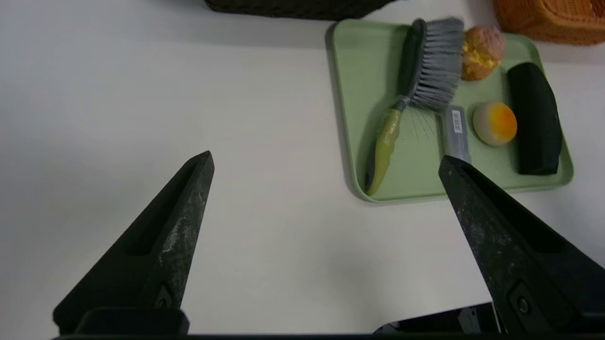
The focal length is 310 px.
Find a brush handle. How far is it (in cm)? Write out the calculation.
Position in the image: (379, 161)
Edge pixels: (368, 194), (395, 109)
Size in pixels = sqrt((395 - 368)^2 + (194 - 109)^2) = 89 px
Real size ≈ 11.6 cm
Depth = focal length * real size / size in pixels = 310 * 11.6 / 89 = 40.4 cm
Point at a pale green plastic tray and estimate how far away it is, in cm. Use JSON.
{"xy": [368, 40], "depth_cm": 45.2}
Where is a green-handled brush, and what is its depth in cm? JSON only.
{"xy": [431, 58], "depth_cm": 41.4}
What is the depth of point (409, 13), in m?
0.486
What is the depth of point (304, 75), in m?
0.413
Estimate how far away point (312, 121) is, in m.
0.400
